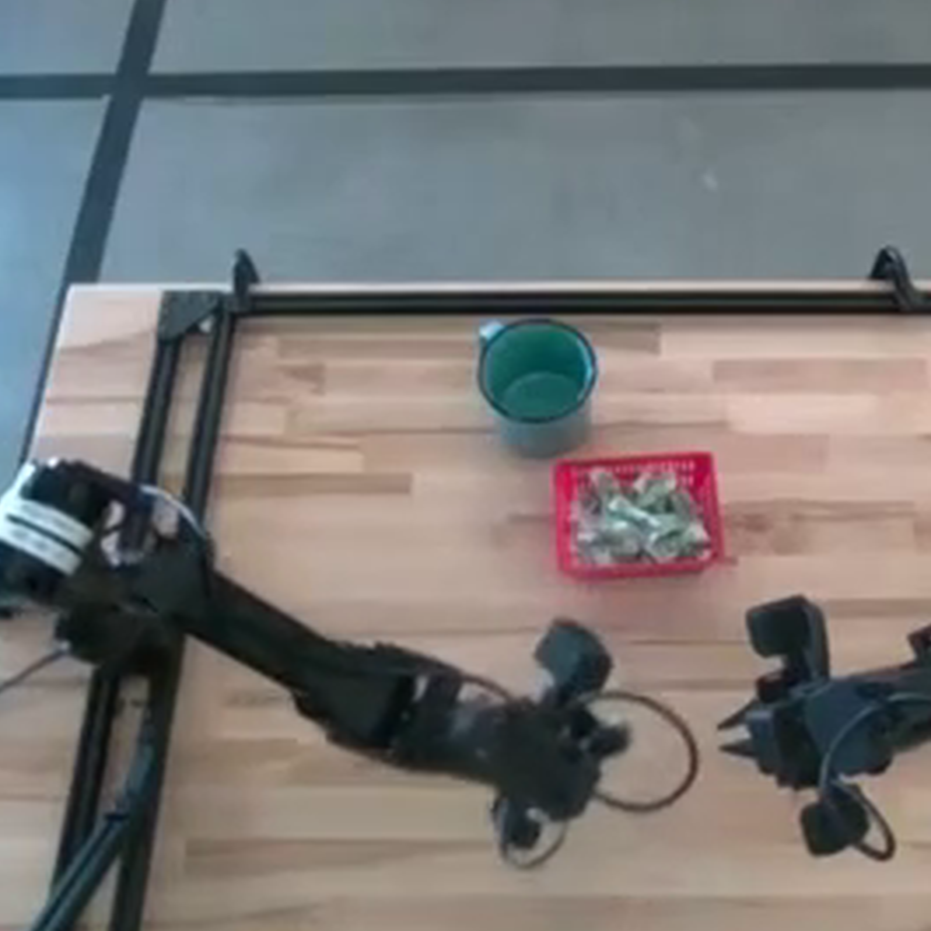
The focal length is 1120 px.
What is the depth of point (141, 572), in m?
0.678
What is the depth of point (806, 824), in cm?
81.2
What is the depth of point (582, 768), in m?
0.829
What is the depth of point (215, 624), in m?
0.702
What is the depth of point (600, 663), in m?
0.868
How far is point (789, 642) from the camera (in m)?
0.825
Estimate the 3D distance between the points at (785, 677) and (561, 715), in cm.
18.6
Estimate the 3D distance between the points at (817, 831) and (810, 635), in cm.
14.2
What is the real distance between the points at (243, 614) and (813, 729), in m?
0.393
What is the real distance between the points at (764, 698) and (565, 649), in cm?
16.2
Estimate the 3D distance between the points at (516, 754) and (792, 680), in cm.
21.6
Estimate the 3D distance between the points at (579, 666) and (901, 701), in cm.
27.2
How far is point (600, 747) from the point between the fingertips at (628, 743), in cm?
3.2
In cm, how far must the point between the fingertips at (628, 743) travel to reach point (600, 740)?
4.4
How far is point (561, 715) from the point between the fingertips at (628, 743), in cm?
9.3
